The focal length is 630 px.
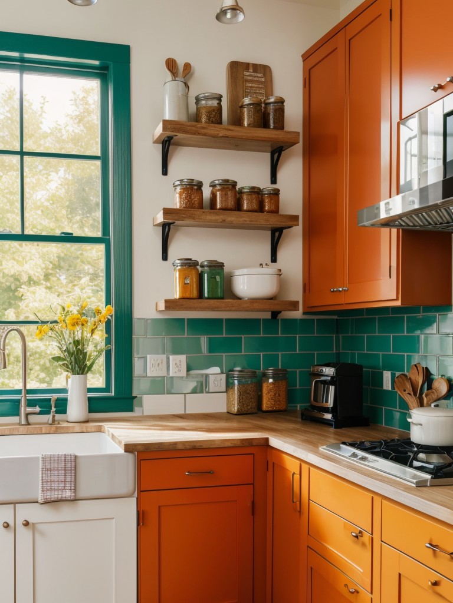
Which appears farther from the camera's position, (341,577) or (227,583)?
(227,583)

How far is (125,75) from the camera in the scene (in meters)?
3.10

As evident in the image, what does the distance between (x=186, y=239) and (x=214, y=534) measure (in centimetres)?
142

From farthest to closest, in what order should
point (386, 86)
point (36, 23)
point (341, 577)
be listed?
point (36, 23), point (386, 86), point (341, 577)

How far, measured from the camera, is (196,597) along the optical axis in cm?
246

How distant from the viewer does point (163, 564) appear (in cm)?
242

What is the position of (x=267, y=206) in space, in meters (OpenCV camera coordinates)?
(0.20, -0.47, 3.11)

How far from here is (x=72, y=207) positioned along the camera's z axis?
10.2ft

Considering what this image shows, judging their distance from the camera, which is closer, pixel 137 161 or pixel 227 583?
pixel 227 583

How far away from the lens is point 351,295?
108 inches

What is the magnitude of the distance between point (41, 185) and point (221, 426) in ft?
4.80

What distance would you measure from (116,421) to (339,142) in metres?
1.65

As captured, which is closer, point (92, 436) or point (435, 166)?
point (435, 166)

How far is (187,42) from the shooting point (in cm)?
320

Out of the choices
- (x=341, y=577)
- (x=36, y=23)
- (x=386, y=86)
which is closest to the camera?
(x=341, y=577)

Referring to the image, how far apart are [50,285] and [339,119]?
1584 millimetres

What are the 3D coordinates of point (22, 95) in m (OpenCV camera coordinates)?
(-1.00, -1.01, 3.06)

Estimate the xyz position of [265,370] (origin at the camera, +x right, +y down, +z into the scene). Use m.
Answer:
(0.20, 0.35, 3.22)

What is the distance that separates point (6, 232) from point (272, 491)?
5.65 feet

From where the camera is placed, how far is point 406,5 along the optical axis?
93.7 inches

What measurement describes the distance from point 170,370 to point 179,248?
2.01 ft

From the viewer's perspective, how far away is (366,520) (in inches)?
73.7

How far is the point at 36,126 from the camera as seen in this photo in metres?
3.08
